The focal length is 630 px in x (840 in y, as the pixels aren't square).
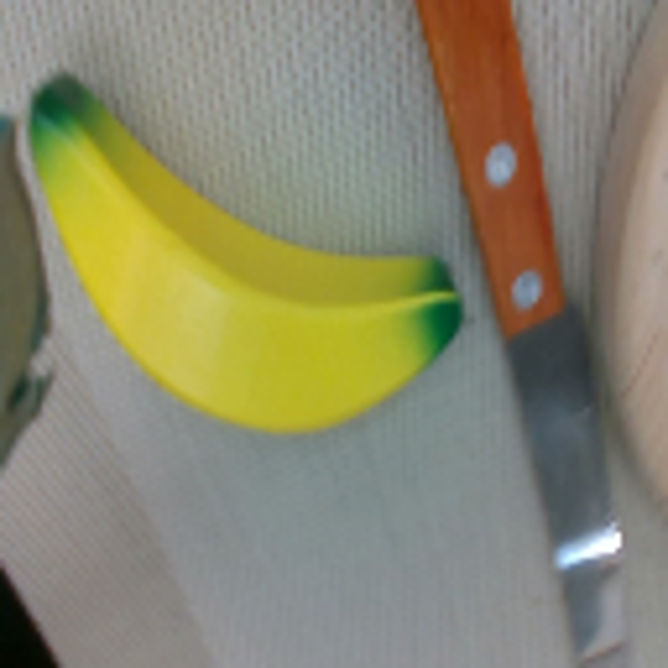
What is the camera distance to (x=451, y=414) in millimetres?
157

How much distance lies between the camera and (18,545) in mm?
169

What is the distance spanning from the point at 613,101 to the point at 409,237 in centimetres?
4.7

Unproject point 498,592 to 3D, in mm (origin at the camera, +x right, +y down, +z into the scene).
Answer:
(44, 51, 172)

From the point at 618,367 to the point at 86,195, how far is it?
0.12 metres

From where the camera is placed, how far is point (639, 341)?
143 millimetres

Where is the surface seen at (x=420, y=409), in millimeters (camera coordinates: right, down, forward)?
(21, 13, 157)

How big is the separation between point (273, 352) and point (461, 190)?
5.2cm

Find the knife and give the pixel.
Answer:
(514, 273)

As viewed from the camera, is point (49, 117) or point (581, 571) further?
point (581, 571)

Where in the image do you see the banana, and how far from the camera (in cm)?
(242, 294), 12.1 cm

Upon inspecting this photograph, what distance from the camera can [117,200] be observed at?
0.12 meters

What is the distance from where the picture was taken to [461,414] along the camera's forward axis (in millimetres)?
157

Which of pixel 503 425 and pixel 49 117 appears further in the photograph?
pixel 503 425

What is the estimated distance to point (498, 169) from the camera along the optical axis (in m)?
0.14

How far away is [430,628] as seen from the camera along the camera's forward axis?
176 mm

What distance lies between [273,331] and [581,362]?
75 mm

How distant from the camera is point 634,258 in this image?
134mm
